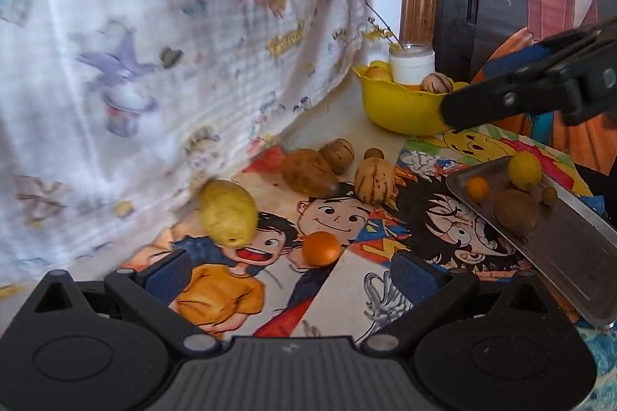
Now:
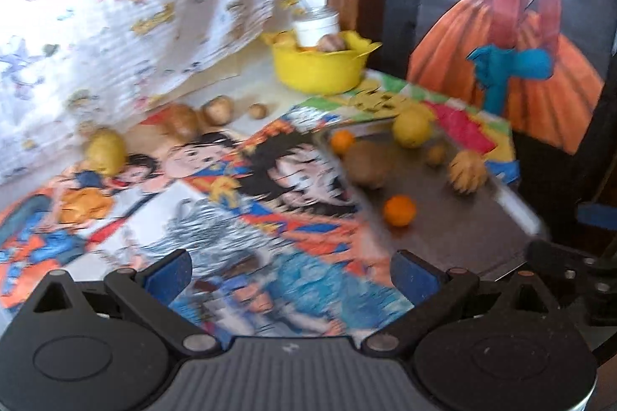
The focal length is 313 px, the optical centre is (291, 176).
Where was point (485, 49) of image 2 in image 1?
hidden
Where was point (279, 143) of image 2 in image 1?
[416, 194]
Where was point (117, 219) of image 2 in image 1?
[282, 311]
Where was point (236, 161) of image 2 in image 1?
[387, 219]
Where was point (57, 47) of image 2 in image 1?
[181, 56]
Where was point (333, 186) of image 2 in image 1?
[487, 238]
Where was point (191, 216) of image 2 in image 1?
[387, 294]
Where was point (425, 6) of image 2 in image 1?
[479, 40]
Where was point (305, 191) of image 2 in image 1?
[470, 246]
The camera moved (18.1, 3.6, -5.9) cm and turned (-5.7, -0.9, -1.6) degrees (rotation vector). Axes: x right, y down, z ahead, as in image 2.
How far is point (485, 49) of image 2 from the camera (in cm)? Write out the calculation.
In image 1: hidden, so can't triangulate
Depth by eye ≈ 67.8 cm
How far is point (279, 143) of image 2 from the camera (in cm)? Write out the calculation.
In image 1: (416, 194)
Lens distortion: too large to triangulate
Depth by eye ≈ 43.3 cm
